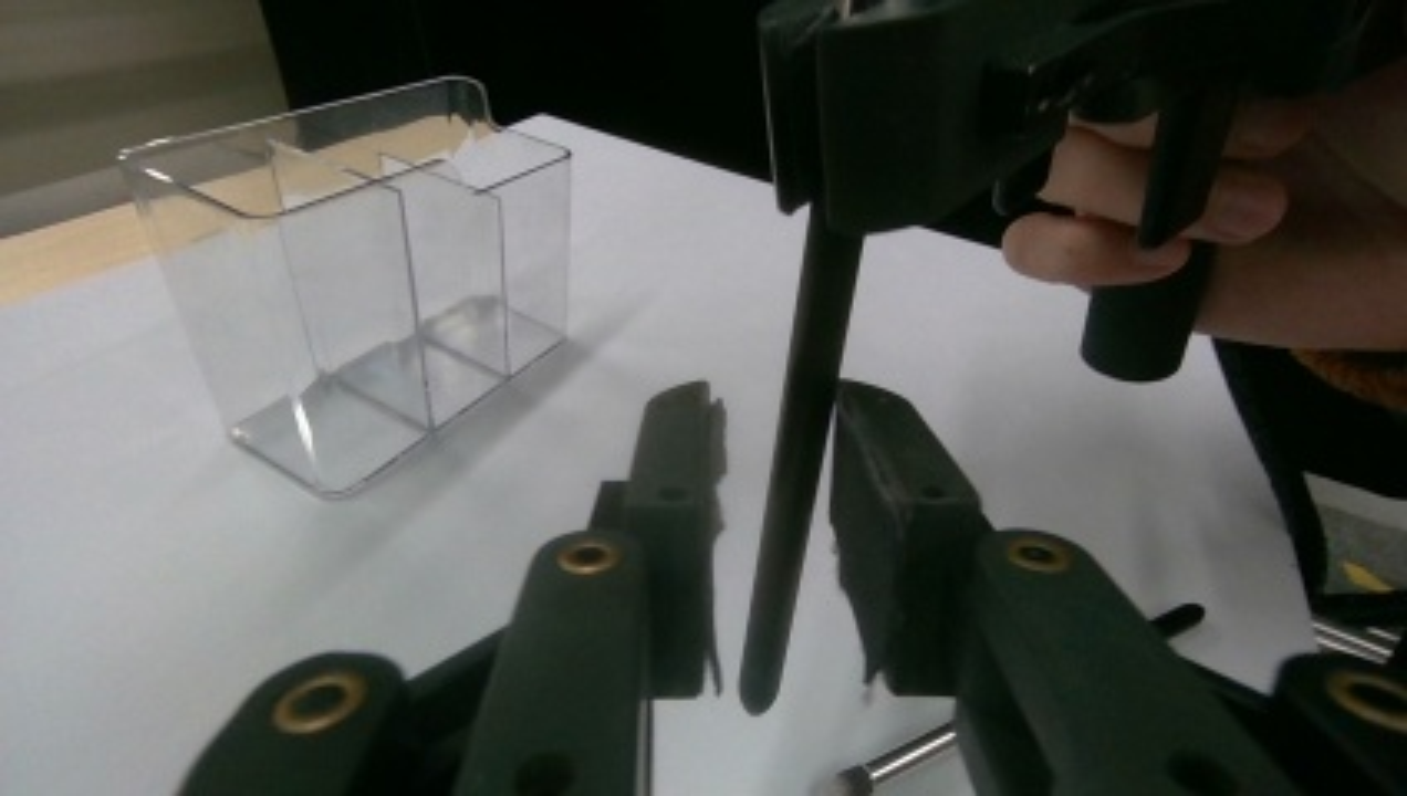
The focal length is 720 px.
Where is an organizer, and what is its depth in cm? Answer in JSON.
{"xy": [353, 220], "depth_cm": 19.5}
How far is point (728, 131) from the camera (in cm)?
86.4
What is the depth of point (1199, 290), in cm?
18.3
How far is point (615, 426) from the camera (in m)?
0.284
